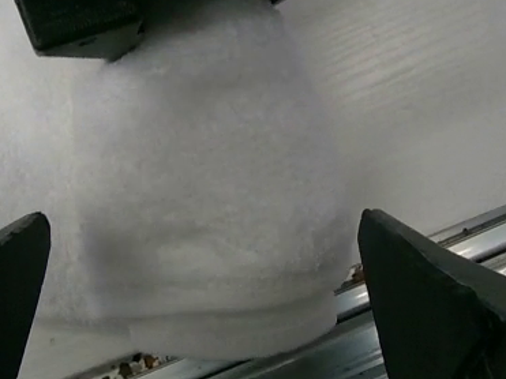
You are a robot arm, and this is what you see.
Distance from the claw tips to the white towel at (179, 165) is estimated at 24 millimeters.
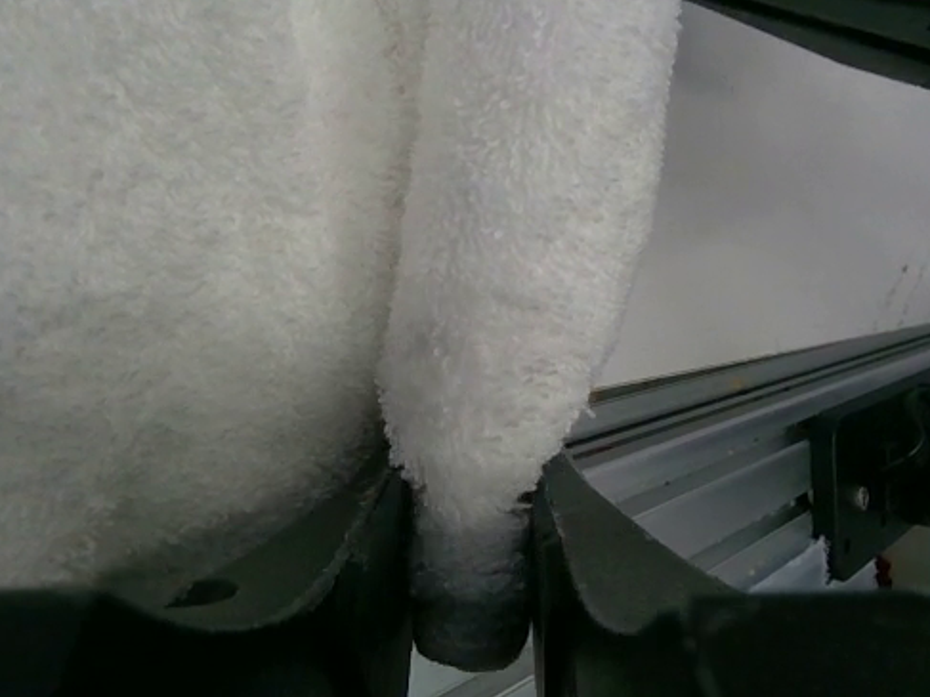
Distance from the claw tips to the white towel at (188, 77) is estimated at 83 millimeters.
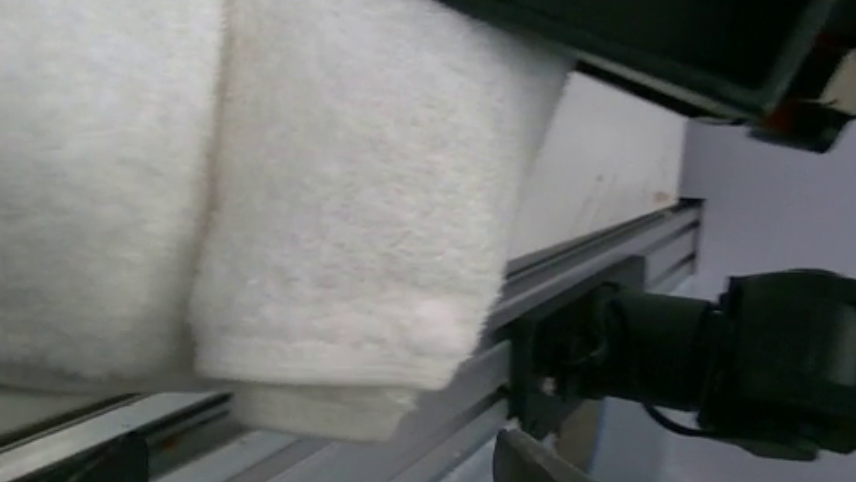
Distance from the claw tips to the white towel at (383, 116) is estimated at 67 millimeters.
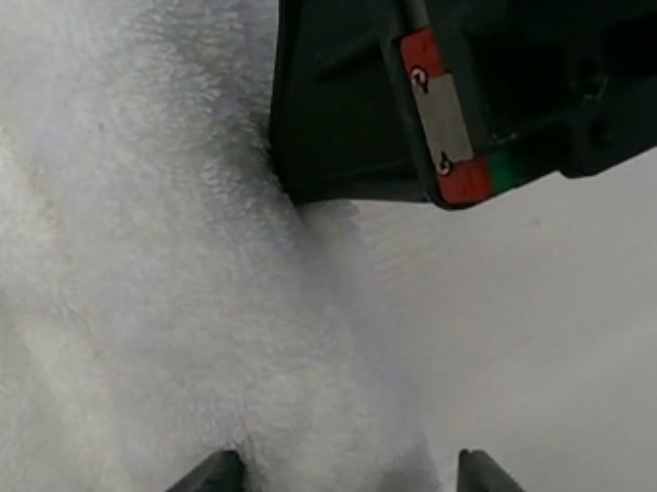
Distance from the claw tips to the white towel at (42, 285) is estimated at 100 millimeters.
